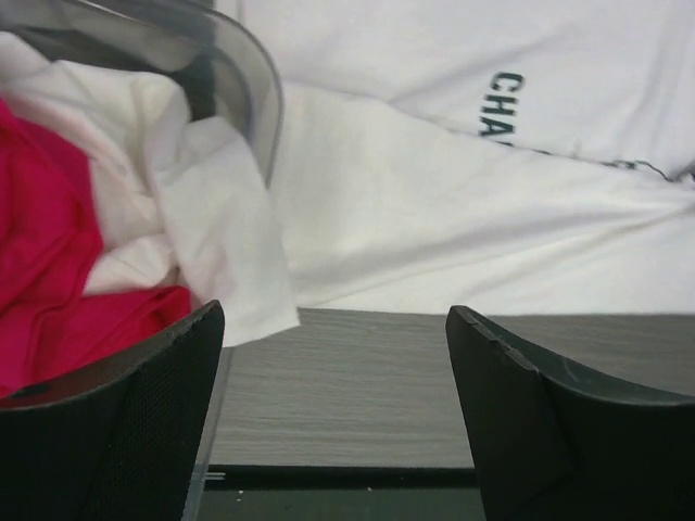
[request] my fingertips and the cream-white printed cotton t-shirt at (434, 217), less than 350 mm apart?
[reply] yes
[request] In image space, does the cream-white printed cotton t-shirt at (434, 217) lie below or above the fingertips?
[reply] above
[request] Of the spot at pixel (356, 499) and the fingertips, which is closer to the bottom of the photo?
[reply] the spot at pixel (356, 499)
